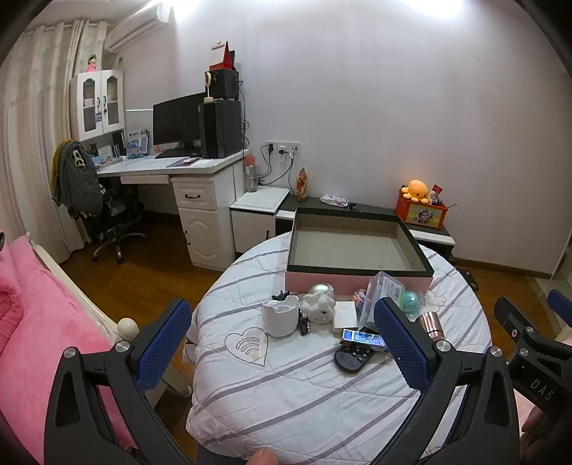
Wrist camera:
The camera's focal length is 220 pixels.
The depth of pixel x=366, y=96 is 1.143 m.
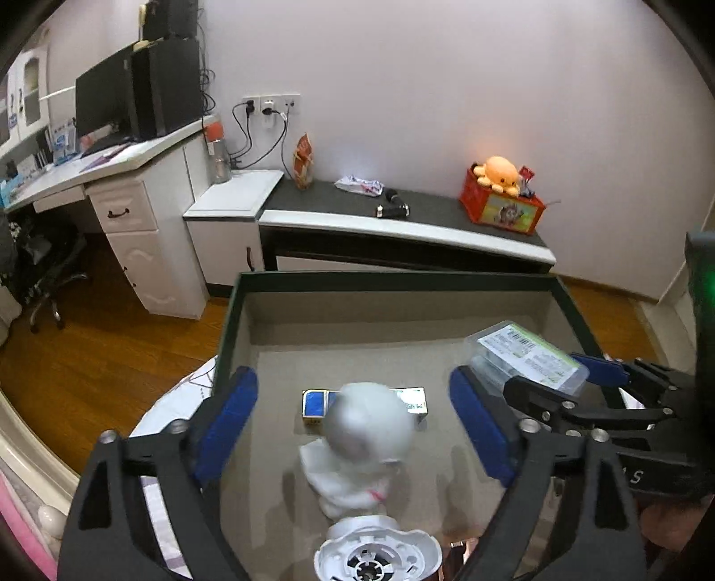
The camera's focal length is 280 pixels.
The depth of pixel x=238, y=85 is 0.812 m.
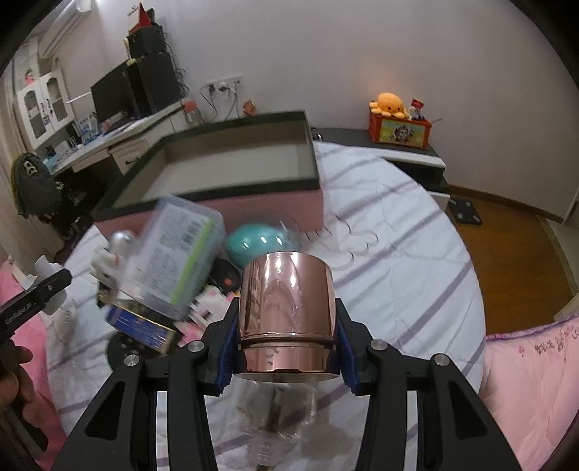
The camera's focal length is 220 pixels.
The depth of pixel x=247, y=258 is 0.183 m.
